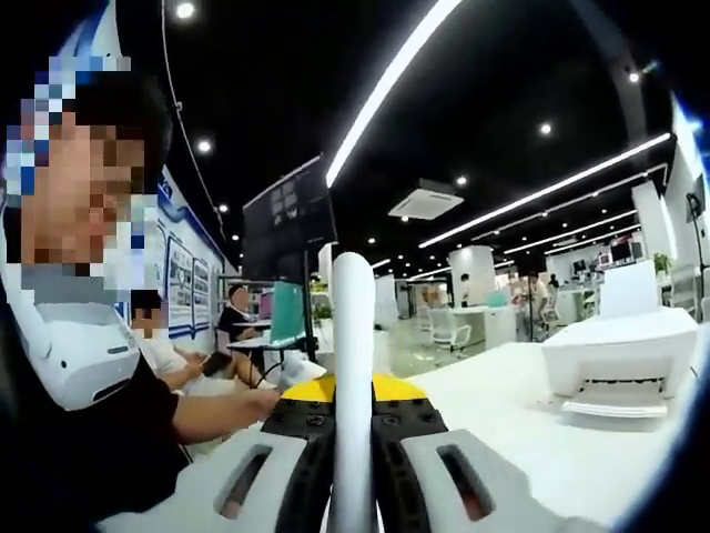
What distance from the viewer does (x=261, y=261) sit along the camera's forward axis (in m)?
1.058

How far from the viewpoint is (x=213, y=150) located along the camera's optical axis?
2254 mm

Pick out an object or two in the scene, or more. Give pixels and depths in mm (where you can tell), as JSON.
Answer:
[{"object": "desk", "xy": [510, 410], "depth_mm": 362}, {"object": "printer", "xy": [621, 361]}]

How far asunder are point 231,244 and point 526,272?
628.5 centimetres

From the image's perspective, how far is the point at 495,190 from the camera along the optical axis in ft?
11.213

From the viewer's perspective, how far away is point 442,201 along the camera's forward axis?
10.821 ft

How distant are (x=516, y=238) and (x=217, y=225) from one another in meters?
7.423

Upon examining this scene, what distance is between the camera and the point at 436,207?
3497 millimetres

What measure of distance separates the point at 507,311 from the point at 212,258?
5.517 m

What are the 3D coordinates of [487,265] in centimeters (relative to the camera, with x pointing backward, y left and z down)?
(-530.8, -342.6, -10.7)

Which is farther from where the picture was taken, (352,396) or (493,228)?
(493,228)

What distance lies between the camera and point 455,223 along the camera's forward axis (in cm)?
471.5

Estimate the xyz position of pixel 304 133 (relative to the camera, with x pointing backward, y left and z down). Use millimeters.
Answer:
(-2297, 564, -1552)

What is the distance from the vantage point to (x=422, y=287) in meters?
5.496

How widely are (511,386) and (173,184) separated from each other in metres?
3.330

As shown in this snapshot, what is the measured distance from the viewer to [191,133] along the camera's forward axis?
1.844 m

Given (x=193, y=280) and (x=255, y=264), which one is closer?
(x=255, y=264)

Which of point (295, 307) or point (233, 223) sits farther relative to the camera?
point (233, 223)
